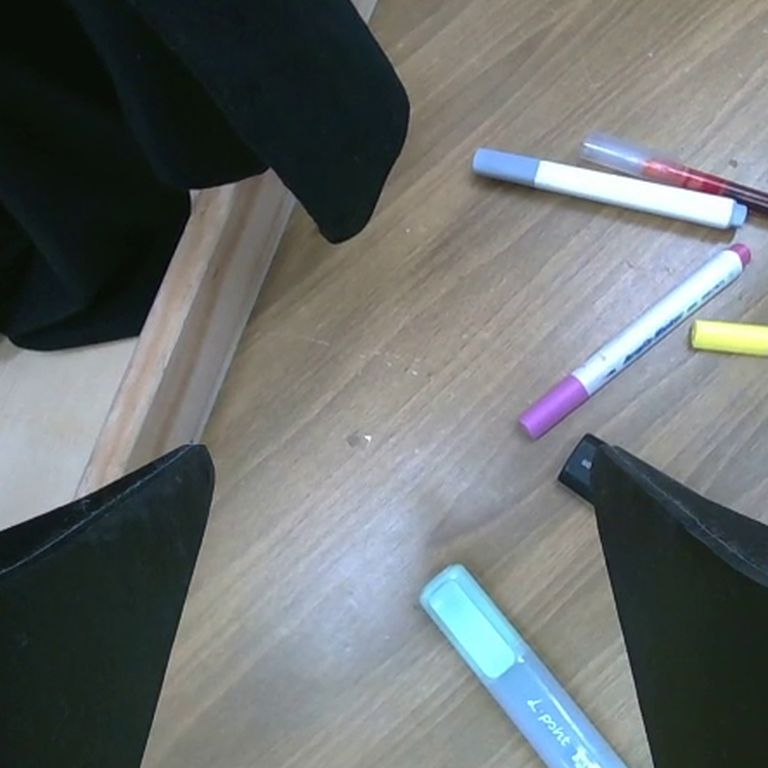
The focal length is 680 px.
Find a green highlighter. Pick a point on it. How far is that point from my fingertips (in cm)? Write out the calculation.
Where the fingertips would meet: at (399, 462), depth: about 14.9 cm
Green highlighter: at (521, 680), depth: about 26.3 cm
Forward = object depth - fingertip depth = 26.3 - 14.9 = 11.4 cm
Right of the fingertips: about 4.3 cm
Down from the fingertips: about 10.0 cm
Total distance = sqrt(forward^2 + right^2 + down^2) = sqrt(11.4^2 + 4.3^2 + 10.0^2) = 15.8 cm
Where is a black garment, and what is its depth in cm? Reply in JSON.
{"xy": [132, 109], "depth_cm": 20.6}
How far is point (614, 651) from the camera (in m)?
0.274
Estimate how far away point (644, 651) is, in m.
0.116
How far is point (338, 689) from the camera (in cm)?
28.9
